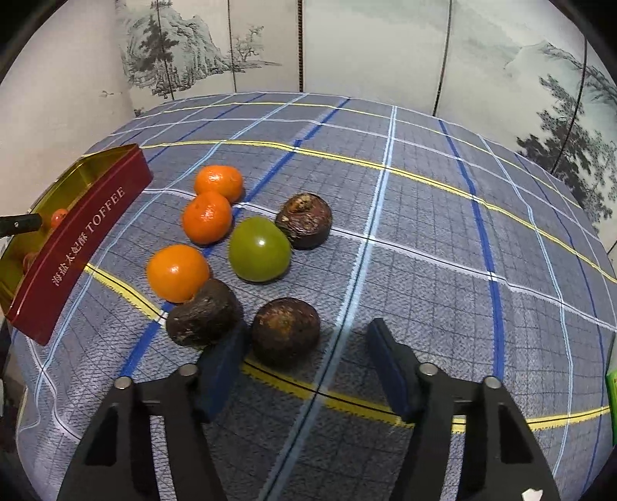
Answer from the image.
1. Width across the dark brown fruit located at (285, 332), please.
3.1 cm
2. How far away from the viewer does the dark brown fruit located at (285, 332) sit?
10.1 cm
